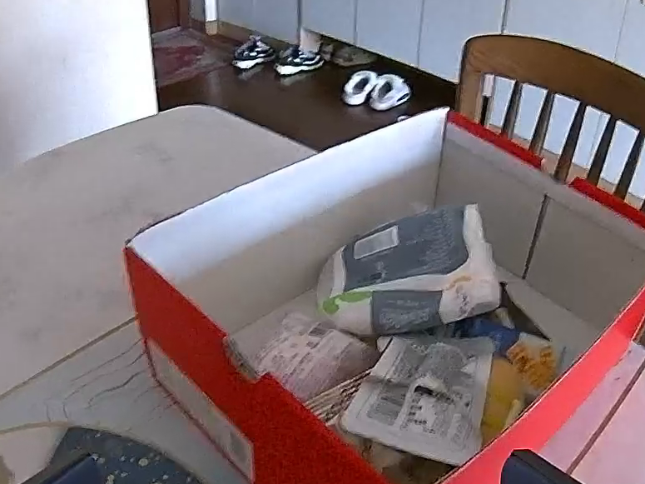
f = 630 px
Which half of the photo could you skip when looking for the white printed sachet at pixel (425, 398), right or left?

left

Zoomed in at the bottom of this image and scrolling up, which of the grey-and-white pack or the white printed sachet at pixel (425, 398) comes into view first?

the white printed sachet

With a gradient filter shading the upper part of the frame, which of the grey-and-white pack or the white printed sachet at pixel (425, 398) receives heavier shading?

the grey-and-white pack

